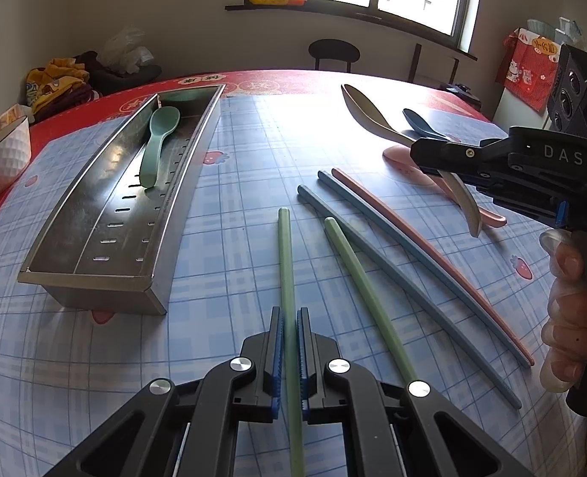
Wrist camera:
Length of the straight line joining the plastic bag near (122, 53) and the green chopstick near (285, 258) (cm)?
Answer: 110.0 cm.
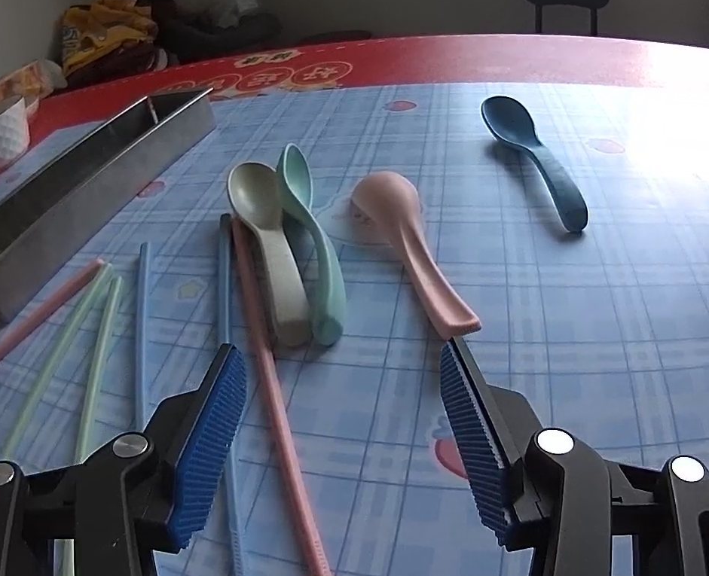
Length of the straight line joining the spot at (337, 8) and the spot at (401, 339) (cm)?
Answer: 126.8 cm.
